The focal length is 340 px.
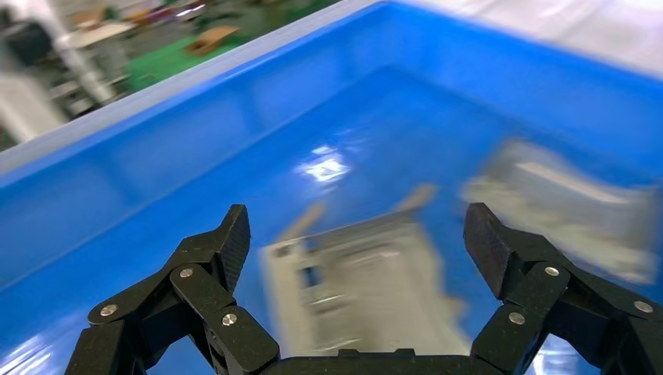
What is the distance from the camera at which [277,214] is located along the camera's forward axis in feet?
0.987

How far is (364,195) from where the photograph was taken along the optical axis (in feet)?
1.000

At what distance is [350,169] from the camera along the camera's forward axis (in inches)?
13.00

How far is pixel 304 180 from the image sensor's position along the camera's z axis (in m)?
0.327
